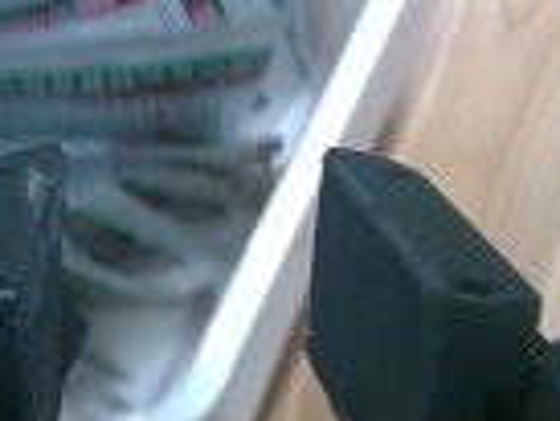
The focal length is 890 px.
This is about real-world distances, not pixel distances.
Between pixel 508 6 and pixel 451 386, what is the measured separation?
0.589 feet

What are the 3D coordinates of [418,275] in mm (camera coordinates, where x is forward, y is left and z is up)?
(79, -11, -6)

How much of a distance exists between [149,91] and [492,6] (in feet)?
0.361

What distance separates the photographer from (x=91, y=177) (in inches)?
6.74

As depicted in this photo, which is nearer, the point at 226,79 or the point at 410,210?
the point at 410,210

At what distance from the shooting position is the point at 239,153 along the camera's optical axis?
16.8 cm

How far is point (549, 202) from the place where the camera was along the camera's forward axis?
20.2 centimetres

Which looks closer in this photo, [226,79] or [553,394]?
[553,394]

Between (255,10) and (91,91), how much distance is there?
0.114 ft

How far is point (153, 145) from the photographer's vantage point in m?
0.171

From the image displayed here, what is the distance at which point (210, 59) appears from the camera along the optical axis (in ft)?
0.549

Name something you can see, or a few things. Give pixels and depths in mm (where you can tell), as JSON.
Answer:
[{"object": "box", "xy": [308, 259]}, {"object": "sachets", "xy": [63, 14], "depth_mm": 165}]

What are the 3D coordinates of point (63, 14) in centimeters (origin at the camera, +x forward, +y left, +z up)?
(16.5, 4.2, 3.8)

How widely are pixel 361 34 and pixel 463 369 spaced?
0.097 metres

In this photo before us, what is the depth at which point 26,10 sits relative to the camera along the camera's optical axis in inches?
6.49

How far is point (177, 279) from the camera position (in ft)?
0.592

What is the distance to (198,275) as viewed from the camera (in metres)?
0.182

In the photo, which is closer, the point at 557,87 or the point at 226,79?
the point at 226,79
